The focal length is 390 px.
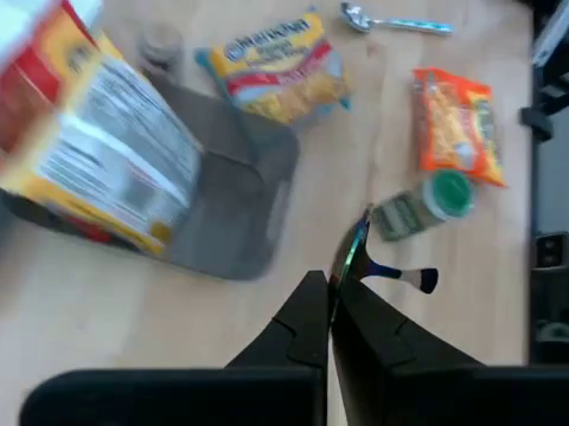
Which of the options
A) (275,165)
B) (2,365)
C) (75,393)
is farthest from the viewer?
(275,165)

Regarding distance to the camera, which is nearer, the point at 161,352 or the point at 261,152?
the point at 161,352

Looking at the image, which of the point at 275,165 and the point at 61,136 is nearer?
the point at 61,136

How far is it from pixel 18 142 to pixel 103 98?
0.190ft

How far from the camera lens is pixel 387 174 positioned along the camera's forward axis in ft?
1.449

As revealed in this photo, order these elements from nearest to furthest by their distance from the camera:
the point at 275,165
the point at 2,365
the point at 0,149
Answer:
the point at 0,149 < the point at 2,365 < the point at 275,165

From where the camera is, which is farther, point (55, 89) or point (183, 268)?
point (183, 268)

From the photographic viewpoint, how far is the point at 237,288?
35.6 centimetres

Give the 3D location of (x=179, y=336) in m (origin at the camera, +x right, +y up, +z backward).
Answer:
(-0.090, -0.107, -0.330)

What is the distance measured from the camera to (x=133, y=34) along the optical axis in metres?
0.395

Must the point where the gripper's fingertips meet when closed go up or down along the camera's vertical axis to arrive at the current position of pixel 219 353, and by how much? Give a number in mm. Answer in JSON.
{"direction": "down", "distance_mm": 103}

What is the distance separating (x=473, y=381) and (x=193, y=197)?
1.137 ft

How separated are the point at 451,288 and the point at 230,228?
25.4cm

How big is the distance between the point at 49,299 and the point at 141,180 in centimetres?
13.1

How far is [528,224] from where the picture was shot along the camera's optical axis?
485 millimetres

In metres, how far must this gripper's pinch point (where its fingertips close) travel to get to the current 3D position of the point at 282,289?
0.265

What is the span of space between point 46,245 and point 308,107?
0.269 meters

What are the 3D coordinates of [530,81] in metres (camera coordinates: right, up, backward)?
(0.365, 0.196, -0.564)

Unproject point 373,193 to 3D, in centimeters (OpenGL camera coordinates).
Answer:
(10.0, 2.2, -43.0)

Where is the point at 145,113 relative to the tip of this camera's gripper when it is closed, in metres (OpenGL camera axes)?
(-0.112, 0.093, -0.169)

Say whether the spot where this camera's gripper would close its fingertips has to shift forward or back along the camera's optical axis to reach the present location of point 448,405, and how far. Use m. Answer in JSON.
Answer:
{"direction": "back", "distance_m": 0.069}

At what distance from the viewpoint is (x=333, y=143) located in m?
0.431

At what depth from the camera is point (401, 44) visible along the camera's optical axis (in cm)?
50.5

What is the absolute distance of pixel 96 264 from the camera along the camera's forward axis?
0.327 meters

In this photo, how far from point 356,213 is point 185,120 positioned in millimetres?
200

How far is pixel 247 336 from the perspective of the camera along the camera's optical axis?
1.138 ft

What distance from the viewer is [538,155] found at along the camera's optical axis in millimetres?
526
